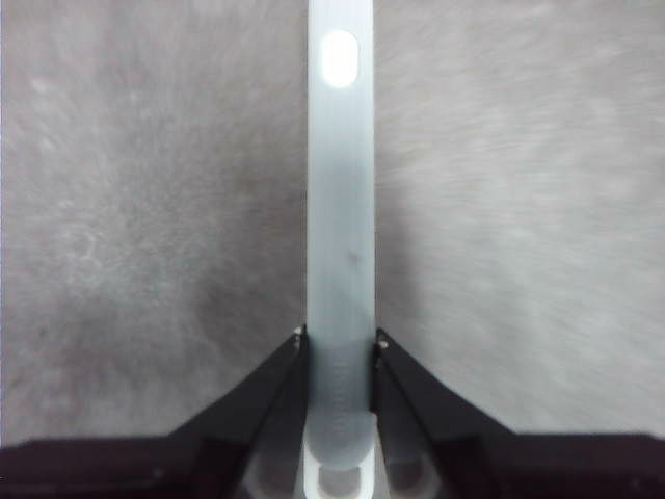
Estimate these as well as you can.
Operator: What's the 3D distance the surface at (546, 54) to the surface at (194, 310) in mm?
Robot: 232
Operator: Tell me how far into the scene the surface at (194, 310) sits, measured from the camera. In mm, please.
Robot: 193
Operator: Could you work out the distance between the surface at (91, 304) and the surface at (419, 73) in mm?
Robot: 191
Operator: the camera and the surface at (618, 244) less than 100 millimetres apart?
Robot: no
